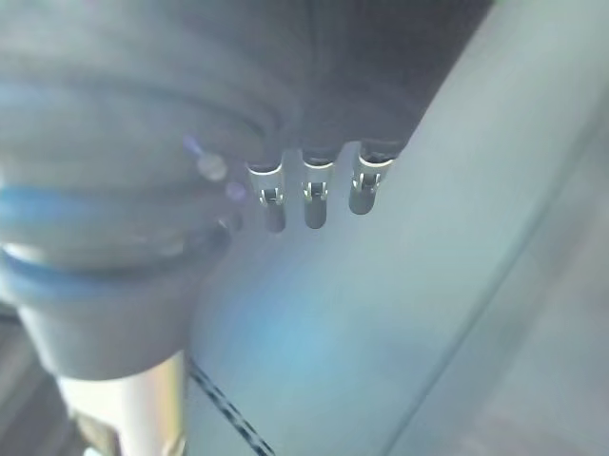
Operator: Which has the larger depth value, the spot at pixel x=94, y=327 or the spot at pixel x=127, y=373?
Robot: The spot at pixel x=127, y=373.
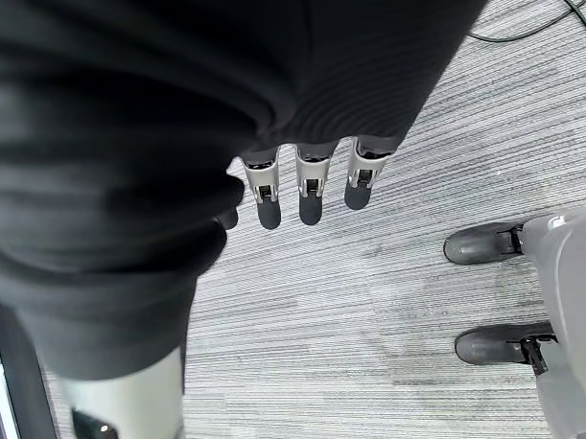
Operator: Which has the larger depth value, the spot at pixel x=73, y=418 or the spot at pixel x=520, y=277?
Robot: The spot at pixel x=520, y=277.
